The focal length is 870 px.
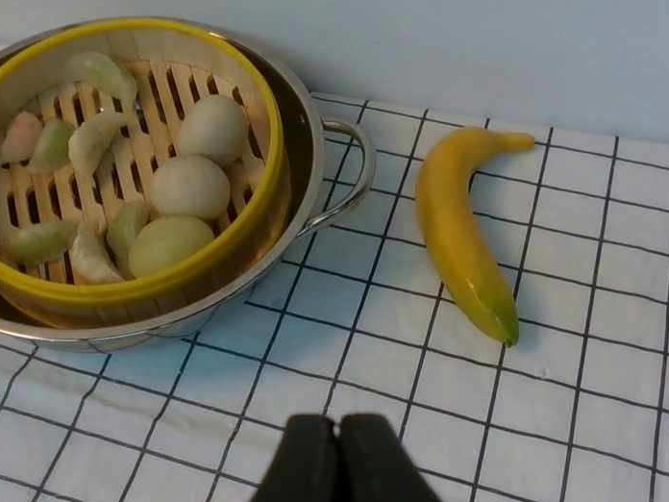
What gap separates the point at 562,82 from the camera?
2.098ft

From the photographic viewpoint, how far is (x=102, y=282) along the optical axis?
0.505m

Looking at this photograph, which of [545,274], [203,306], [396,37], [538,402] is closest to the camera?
[203,306]

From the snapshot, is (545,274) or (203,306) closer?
(203,306)

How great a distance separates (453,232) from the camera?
0.576 meters

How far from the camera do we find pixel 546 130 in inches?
26.38

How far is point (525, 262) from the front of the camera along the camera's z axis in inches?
23.54

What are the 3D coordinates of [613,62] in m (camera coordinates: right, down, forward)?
(0.194, -0.131, 0.615)

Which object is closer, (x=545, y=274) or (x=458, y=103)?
(x=545, y=274)

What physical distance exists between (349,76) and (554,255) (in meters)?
0.215

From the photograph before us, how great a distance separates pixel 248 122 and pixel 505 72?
20.3 centimetres

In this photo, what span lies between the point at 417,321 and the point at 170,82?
0.784 ft

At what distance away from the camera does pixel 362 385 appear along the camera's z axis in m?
0.546

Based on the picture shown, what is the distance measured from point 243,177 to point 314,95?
6.58 inches

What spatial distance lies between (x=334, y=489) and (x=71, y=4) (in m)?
0.679

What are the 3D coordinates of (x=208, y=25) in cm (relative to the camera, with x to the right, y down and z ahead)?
(-9.7, -17.3, 66.8)

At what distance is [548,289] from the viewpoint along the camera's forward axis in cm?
58.3

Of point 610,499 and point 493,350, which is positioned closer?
point 610,499

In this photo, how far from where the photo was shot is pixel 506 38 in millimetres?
621

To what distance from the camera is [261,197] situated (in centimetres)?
52.6

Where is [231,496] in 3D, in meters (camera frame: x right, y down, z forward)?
(-0.060, 0.143, 0.506)

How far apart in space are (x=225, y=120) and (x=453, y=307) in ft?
0.629

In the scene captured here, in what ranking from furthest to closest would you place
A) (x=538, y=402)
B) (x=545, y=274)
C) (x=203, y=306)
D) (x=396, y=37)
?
(x=396, y=37) → (x=545, y=274) → (x=538, y=402) → (x=203, y=306)
